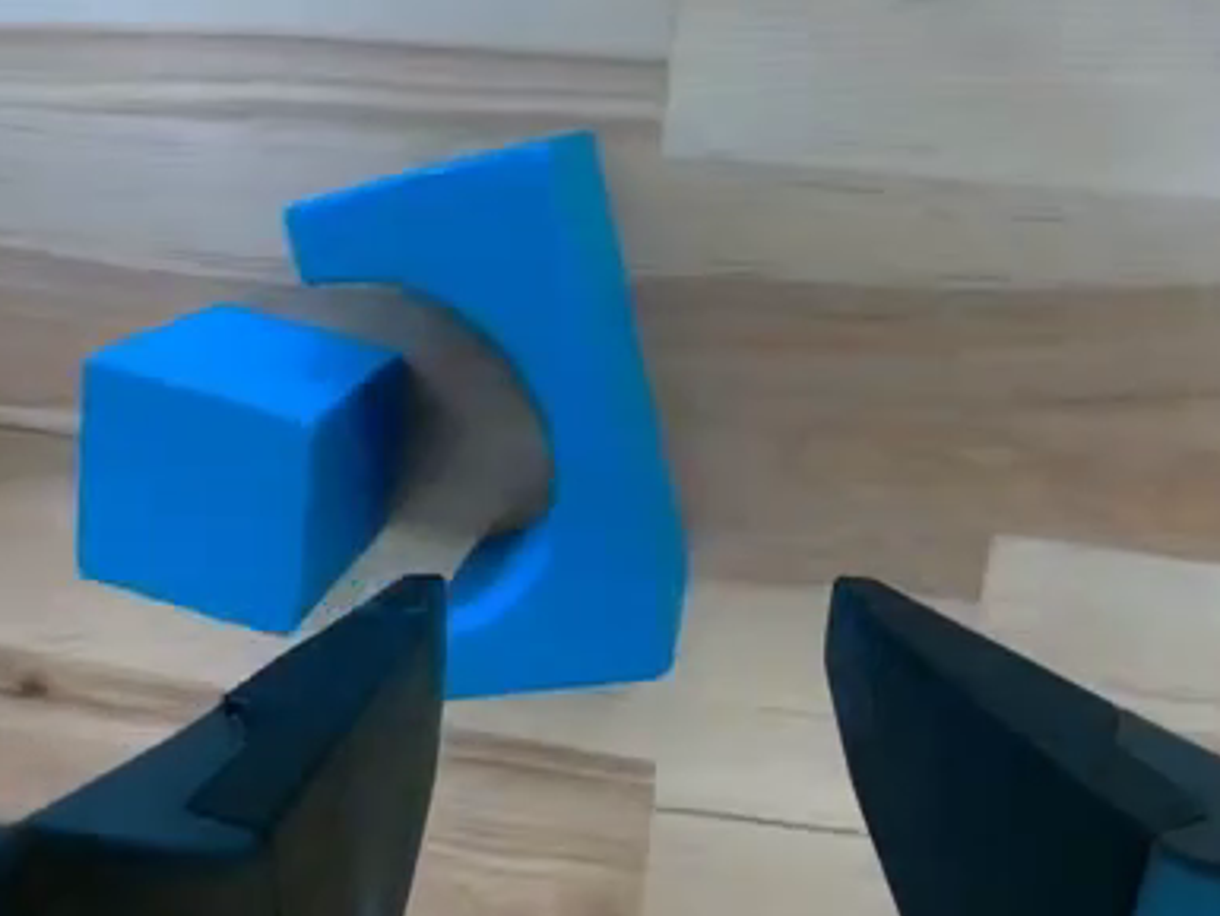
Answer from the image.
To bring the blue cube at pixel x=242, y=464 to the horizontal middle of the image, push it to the right.
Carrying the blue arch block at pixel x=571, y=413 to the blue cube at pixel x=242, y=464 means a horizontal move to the left in the frame.
